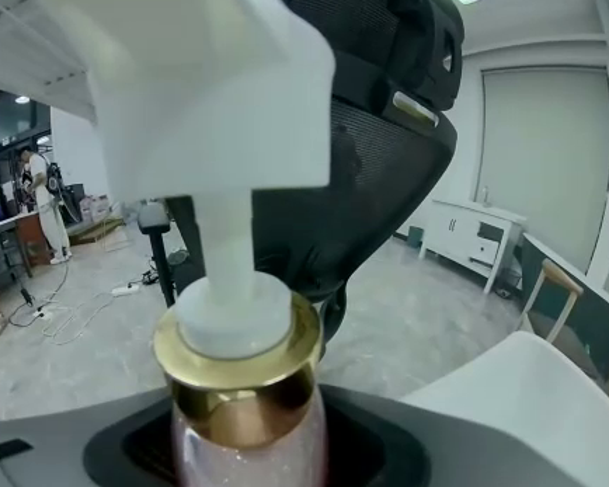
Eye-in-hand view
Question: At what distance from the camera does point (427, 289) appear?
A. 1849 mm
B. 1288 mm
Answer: A

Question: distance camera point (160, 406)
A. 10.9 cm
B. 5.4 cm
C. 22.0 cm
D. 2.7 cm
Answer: B

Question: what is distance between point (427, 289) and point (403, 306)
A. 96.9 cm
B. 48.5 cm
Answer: B

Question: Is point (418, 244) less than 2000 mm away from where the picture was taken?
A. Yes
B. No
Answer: B

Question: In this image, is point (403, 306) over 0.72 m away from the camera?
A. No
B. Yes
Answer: B

